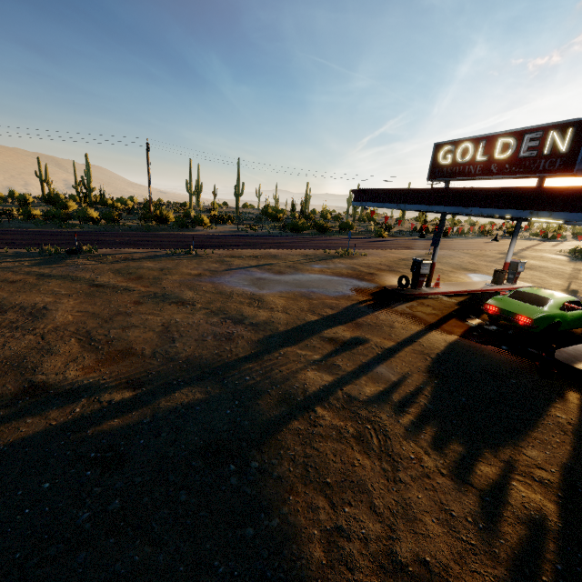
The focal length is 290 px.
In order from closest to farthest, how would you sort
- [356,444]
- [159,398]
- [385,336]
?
[356,444] → [159,398] → [385,336]

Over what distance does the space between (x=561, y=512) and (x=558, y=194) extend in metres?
6.91

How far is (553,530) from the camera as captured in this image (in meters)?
3.88

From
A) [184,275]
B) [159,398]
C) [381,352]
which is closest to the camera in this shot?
[159,398]

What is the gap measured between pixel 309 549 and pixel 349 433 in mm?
2068

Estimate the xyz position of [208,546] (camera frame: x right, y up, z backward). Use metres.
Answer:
(-0.98, -3.05, -3.47)

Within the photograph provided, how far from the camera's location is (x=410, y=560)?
345 cm

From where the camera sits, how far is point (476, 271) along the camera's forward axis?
21812 millimetres

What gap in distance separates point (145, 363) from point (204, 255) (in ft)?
40.6

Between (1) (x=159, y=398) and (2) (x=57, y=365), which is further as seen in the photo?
(2) (x=57, y=365)

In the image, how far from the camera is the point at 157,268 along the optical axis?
15.2m

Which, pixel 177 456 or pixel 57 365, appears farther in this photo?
pixel 57 365

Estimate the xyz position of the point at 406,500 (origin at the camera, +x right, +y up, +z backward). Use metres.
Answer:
(1.65, -3.01, -4.18)

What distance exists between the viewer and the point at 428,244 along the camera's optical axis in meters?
34.2

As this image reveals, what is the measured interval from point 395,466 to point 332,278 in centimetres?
1199

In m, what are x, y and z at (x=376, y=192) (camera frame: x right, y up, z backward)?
(3.85, 4.47, -13.17)

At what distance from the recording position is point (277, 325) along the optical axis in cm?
958

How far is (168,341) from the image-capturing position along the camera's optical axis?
8.14m

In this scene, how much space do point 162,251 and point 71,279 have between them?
22.7 feet

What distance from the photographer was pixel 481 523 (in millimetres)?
3916

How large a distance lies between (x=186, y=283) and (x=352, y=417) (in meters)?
10.1

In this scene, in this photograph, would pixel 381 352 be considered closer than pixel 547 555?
No

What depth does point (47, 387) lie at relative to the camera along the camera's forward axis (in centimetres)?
597
